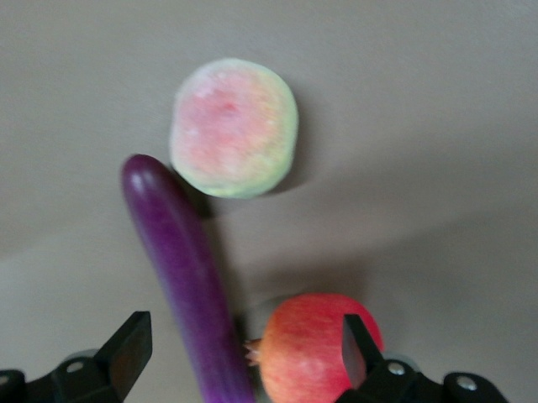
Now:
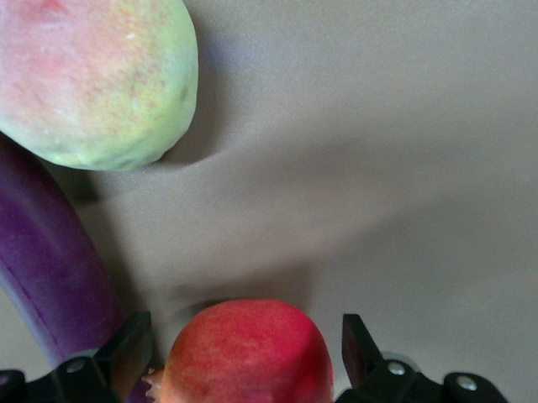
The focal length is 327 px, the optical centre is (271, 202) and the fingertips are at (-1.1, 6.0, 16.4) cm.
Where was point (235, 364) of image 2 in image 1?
[318, 332]
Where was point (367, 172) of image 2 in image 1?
[409, 198]
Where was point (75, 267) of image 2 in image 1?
[202, 264]
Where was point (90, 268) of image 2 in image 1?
[210, 264]
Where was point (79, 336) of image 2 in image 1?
[203, 311]
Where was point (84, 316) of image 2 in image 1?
[206, 297]
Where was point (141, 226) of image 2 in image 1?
[241, 236]
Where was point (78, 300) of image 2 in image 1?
[203, 286]
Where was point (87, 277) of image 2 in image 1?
[209, 271]
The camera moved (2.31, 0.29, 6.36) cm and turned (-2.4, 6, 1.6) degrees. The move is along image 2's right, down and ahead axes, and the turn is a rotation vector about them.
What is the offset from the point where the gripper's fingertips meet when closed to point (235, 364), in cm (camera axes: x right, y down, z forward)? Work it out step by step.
In image 1: (318, 332)
Lens distortion: small
Without the rotation = (318, 332) rotated by (2.4, -6, -1.6) degrees = (286, 314)
Disparity in x = 286 - 235 = 51 px
Pixels from centre = 286 - 271 = 15 px
Depth = (focal length * move right - pixels from centre * move ahead) / disparity = (327 * 2.31 - 15 * 6.36) / 51 = (755.37 - 95.4) / 51 = 659.97 / 51 = 12.9 cm
Right of the camera = (x - centre x) * depth / focal length = (235 - 271) * 12.9 / 327 = -1.4 cm
Down from the camera = (y - centre y) * depth / focal length = (364 - 202) * 12.9 / 327 = 6.4 cm
From the fingertips = (right, down, depth) - fingertips = (-1.4, 6.4, 12.9) - (-1.1, 6.0, 16.4) = (-0.3, 0.4, -3.5) cm
Would the fingertips close on that exact spot? maybe
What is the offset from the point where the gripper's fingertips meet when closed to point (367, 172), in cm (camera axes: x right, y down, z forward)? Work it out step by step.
In image 1: (409, 198)
Lens distortion: small
Without the rotation = (409, 198) rotated by (2.4, -6, -1.6) degrees = (370, 181)
Disparity in y = 181 - 172 = 9 px, too small to triangulate
Depth by eye: about 16.5 cm
Right of the camera = (x - centre x) * depth / focal length = (367 - 271) * 16.5 / 327 = 4.8 cm
Down from the camera = (y - centre y) * depth / focal length = (172 - 202) * 16.5 / 327 = -1.5 cm
From the fingertips = (right, down, depth) - fingertips = (4.8, -1.5, 16.5) - (-1.1, 6.0, 16.4) = (5.9, -7.5, 0.1) cm
Would the fingertips close on that exact spot? no
